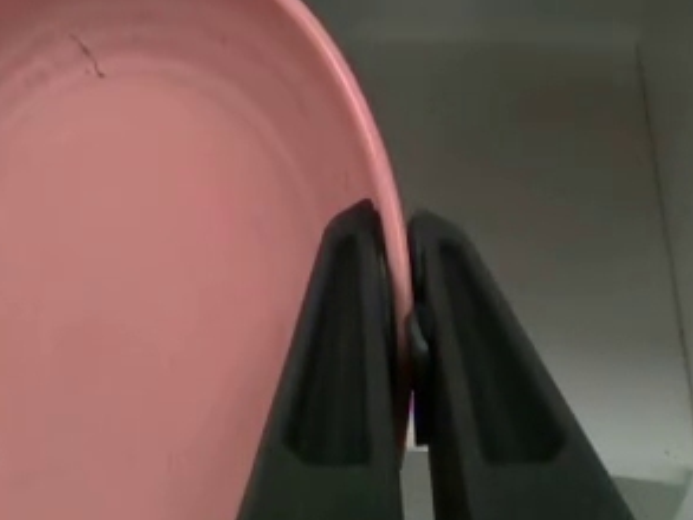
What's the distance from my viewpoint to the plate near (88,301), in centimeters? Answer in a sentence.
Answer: The plate near (88,301) lies at roughly 15.8 centimeters from the camera.
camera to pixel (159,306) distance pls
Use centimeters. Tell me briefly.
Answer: Pixel (159,306) appears at a camera distance of 15.1 centimeters.
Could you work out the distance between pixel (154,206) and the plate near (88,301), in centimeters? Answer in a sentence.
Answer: Between pixel (154,206) and the plate near (88,301), the distance is 2.5 centimeters.
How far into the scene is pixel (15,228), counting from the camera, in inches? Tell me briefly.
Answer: Pixel (15,228) sits 6.5 inches from the camera.
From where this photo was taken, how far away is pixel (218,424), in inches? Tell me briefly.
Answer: The range from the camera to pixel (218,424) is 5.6 inches.
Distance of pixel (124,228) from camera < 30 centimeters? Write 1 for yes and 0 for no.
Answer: 1
